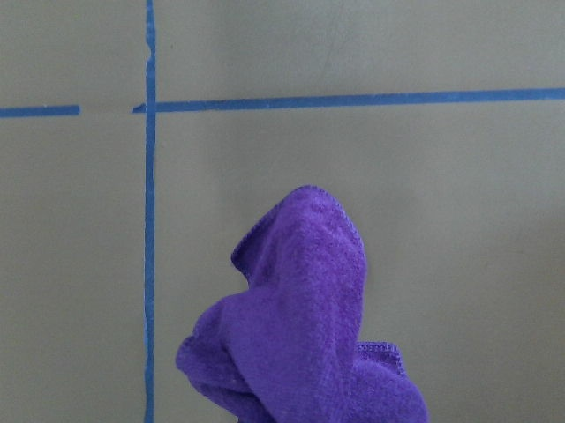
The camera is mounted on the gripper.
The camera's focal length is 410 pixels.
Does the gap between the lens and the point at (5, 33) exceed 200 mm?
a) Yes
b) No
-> a
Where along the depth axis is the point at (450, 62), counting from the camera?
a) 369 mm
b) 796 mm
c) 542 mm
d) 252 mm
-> a
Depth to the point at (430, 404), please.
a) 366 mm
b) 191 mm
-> a
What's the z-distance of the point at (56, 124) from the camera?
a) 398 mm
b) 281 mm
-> a
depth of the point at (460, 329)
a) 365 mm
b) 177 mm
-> a
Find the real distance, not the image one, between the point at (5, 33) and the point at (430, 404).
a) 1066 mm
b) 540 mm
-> b
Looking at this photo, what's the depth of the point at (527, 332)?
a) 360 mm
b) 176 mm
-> a
